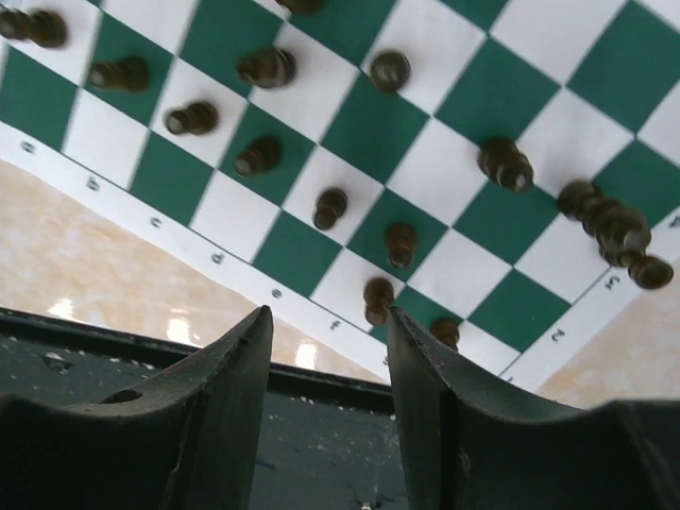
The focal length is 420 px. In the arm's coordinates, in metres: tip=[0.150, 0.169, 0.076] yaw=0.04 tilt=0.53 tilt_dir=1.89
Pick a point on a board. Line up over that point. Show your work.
Board: pixel (556, 77)
Where the gripper would land: (352, 251)
Gap right in the image ≈ 0.082 m
Gap up in the image ≈ 0.082 m
Image right, in the arm's axes = (cos(yaw), sin(yaw)) = (cos(0.04), sin(0.04)) = (0.999, 0.040)
Image up, in the arm's axes = (-sin(yaw), cos(yaw)) = (-0.040, 0.999)
Move = gap right × image right + gap up × image up = 0.082 × (0.999, 0.040) + 0.082 × (-0.040, 0.999) = (0.079, 0.085) m
New position = tip + move = (0.150, 0.169) + (0.079, 0.085) = (0.229, 0.254) m
Distance to move = √(0.079² + 0.085²) = 0.116 m
Lined up to begin with (within 0.02 m)? 0.116 ≥ 0.02, so no
